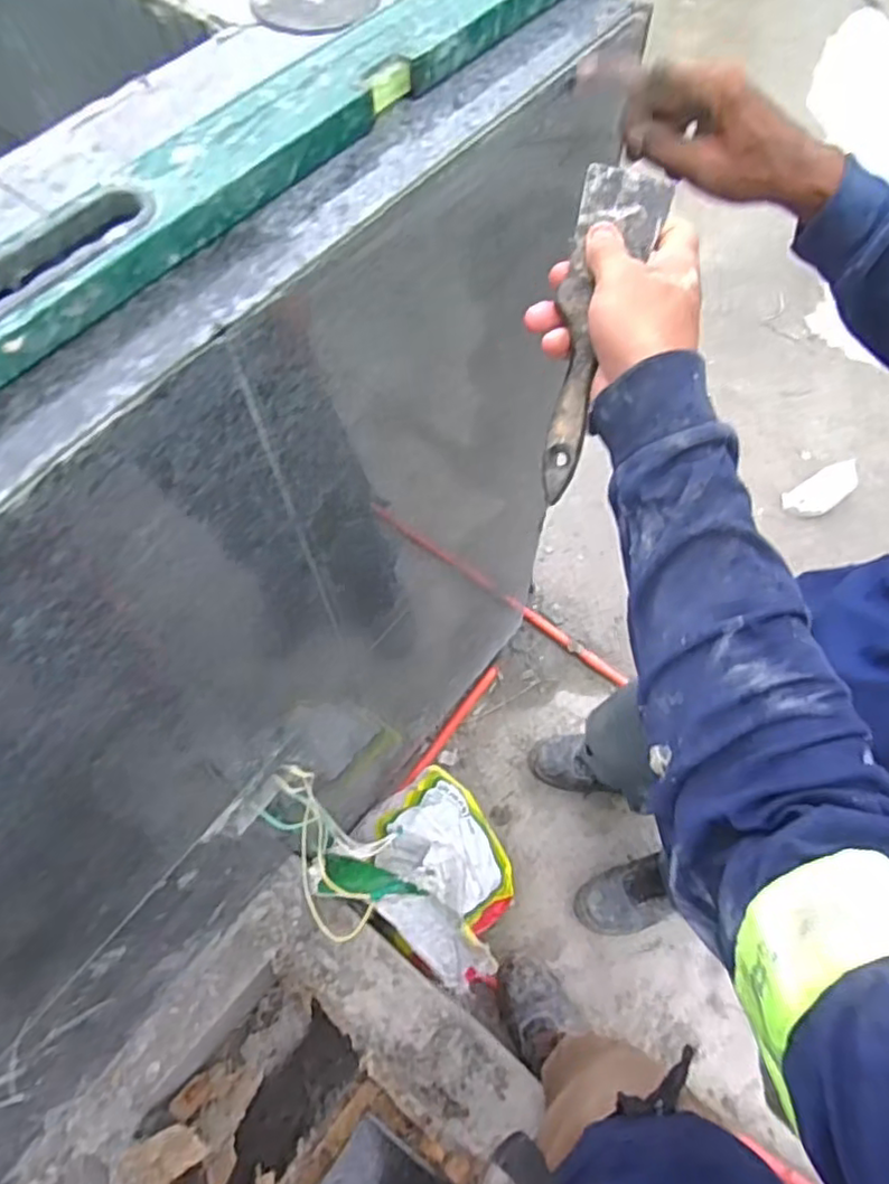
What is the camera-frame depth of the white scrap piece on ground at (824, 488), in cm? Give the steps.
Edges: (782, 510), (856, 462)
Real size across the line of sight ≈ 21.4 cm
Size in pixels = √((856 - 782)² + (510 - 462)²) = 88 px
Focal length ≈ 710 px
Distance from the camera = focal length · real size / size in pixels = 710 · 21.4 / 88 = 172.7 cm
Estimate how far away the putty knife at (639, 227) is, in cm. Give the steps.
Edges: (654, 170), (545, 501)
Real size across the line of sight ≈ 20.2 cm
Size in pixels = √((654 - 545)² + (501 - 170)²) = 348 px
Distance from the camera = focal length · real size / size in pixels = 710 · 20.2 / 348 = 41.2 cm
